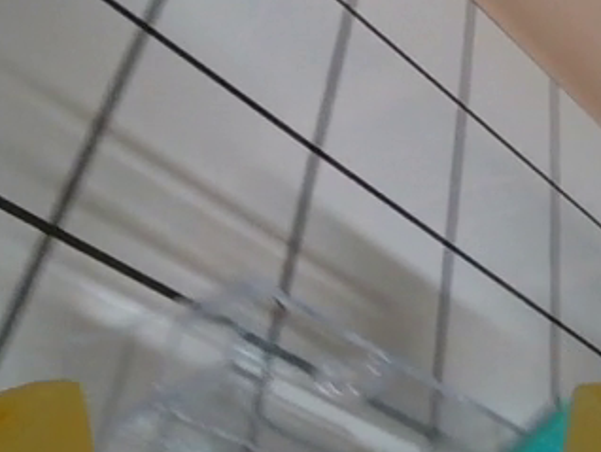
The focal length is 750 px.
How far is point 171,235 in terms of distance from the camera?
0.949ft

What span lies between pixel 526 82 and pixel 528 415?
23.6 centimetres

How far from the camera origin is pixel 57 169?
0.868 ft

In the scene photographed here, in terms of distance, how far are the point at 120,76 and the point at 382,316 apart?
0.530 feet

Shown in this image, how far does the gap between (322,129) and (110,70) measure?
4.47 inches

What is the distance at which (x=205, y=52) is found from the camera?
1.070ft

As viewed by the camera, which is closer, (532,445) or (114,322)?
(532,445)

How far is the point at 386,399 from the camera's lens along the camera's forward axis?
342 mm

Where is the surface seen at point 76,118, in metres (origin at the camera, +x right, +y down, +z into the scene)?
(-0.082, -0.040, 0.274)

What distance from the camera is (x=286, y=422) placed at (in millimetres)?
301

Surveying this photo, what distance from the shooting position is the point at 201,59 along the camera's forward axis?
1.062 feet

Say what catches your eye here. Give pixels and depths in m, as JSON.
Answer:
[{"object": "box", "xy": [284, 445], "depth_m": 0.297}]

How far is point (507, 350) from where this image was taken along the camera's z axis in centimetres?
41.3

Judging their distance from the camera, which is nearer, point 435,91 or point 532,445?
point 532,445

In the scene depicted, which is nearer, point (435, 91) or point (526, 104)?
point (435, 91)

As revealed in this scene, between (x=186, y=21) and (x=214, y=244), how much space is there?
3.97 inches

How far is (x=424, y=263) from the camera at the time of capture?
387mm

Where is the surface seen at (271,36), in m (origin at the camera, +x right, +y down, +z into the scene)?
(-0.014, -0.092, 0.357)
